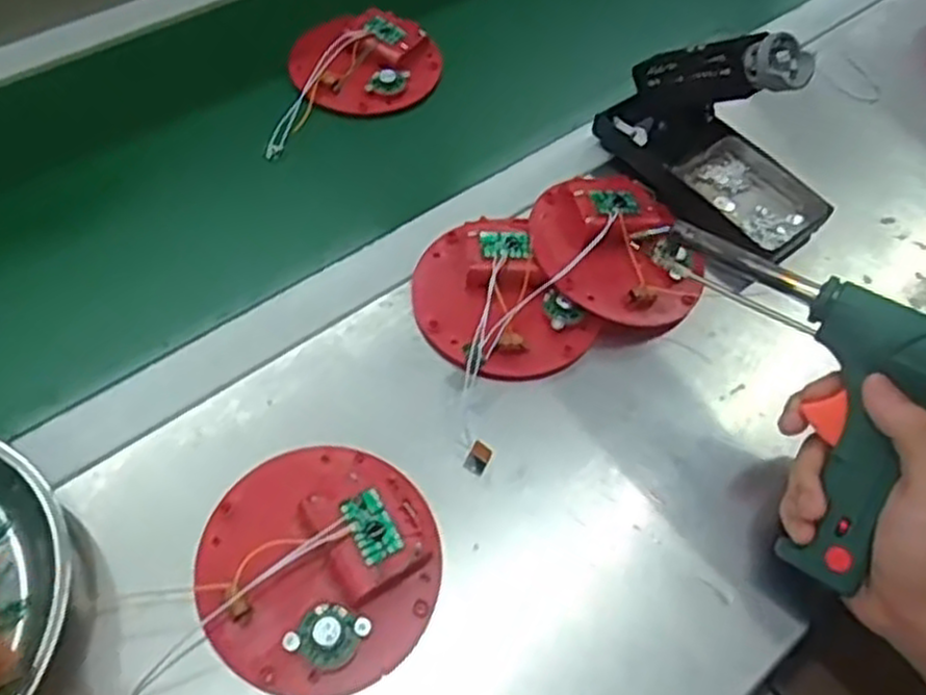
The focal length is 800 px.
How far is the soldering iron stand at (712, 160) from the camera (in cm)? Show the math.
Endpoints: (594, 119), (832, 210)
Real span ≈ 17.2 cm
Span in the image = √((832 - 594)² + (210 - 119)²) = 255 px
Depth = focal length × real span / span in the image = 800 × 17.2 / 255 = 54.0 cm
